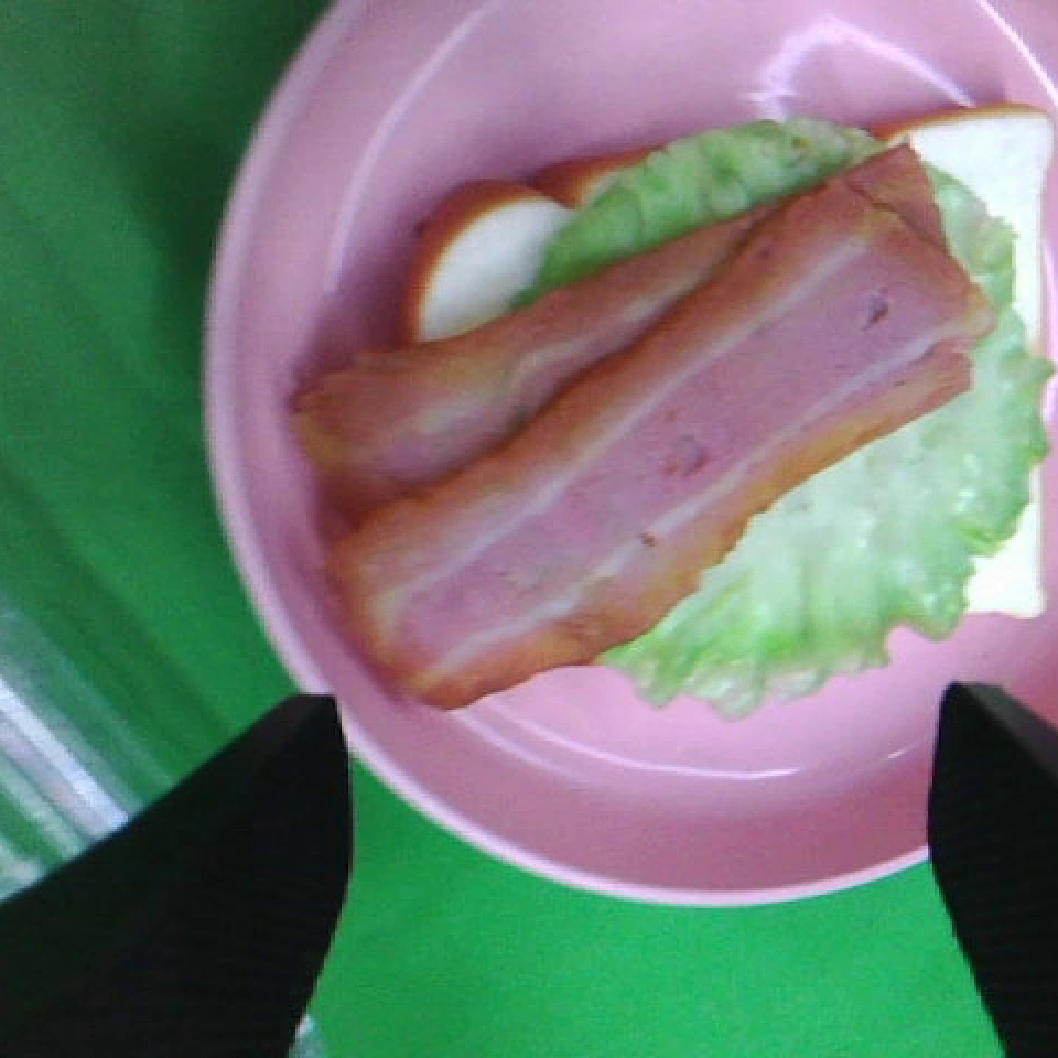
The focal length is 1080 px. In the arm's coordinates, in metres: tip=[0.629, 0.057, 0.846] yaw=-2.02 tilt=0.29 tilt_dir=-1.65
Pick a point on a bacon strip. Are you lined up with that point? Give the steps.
Bacon strip: pixel (400, 419)
Going straight down, the gripper lands at: (509, 546)
Offset right in the picture ≈ -0.018 m
Offset up in the picture ≈ 0.023 m
Picture right, in the arm's axes = (cos(yaw), sin(yaw)) = (cos(-2.02), sin(-2.02)) = (-0.434, -0.901)
Picture up, in the arm's axes = (-sin(yaw), cos(yaw)) = (0.901, -0.434)
Move = offset right × picture right + offset up × picture up = -0.018 × (-0.434, -0.901) + 0.023 × (0.901, -0.434) = (0.029, 0.006) m
Target = tip + move = (0.629, 0.057) + (0.029, 0.006) = (0.658, 0.063) m
Length of the move = √(0.029² + 0.006²) = 0.030 m
Lined up (within 0.02 m)? 0.030 ≥ 0.02, so no
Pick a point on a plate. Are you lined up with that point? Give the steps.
Plate: pixel (600, 792)
Going straight down, the gripper lands at: (509, 546)
Offset right in the picture ≈ 0.022 m
Offset up in the picture ≈ -0.062 m
Picture right, in the arm's axes = (cos(yaw), sin(yaw)) = (cos(-2.02), sin(-2.02)) = (-0.434, -0.901)
Picture up, in the arm's axes = (-sin(yaw), cos(yaw)) = (0.901, -0.434)
Move = offset right × picture right + offset up × picture up = 0.022 × (-0.434, -0.901) + (-0.062) × (0.901, -0.434) = (-0.065, 0.007) m
Target = tip + move = (0.629, 0.057) + (-0.065, 0.007) = (0.564, 0.064) m
Length of the move = √((-0.065)² + 0.007²) = 0.065 m
Lined up (within 0.02 m)? 0.065 ≥ 0.02, so no
